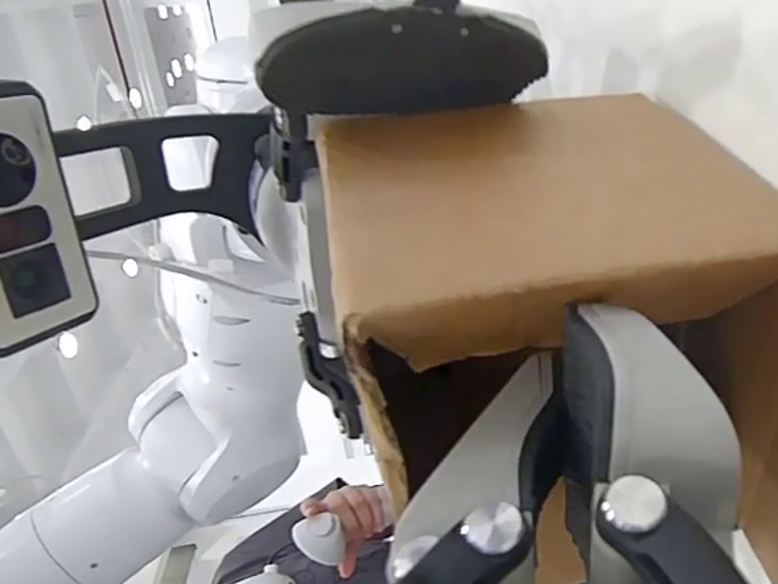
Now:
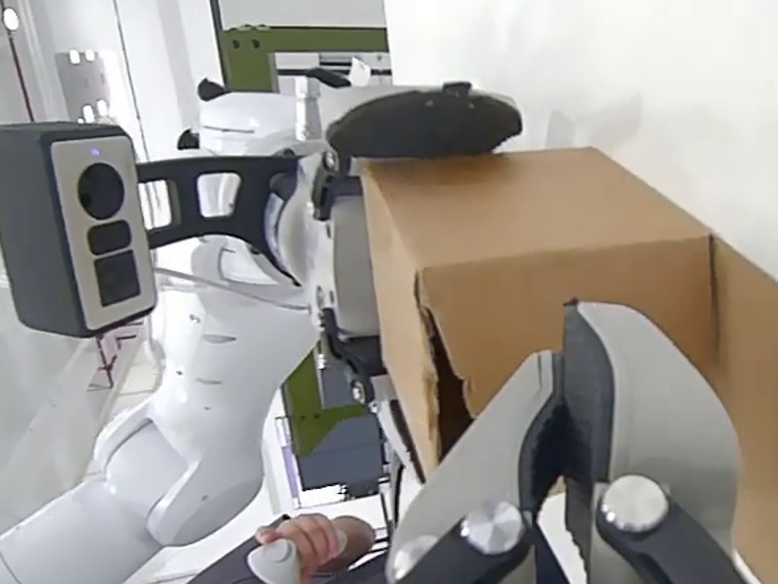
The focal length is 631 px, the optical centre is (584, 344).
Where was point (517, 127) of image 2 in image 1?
[541, 65]
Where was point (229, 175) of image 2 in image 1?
[204, 138]
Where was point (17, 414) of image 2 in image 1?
[114, 355]
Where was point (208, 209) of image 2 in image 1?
[179, 181]
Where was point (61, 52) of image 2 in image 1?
[150, 7]
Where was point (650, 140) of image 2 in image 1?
[748, 83]
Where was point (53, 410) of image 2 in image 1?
[146, 352]
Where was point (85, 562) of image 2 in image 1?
[117, 538]
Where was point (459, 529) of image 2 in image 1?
on the gripper
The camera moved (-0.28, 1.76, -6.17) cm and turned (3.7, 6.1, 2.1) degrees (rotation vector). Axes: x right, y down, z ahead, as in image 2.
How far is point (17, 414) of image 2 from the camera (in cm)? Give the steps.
Match in image 1: (114, 355)
Lens distortion: too large to triangulate
Depth ≈ 536.9 cm
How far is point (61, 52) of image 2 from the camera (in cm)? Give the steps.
Match in image 1: (150, 7)
Lens distortion: too large to triangulate
Depth ≈ 577.0 cm
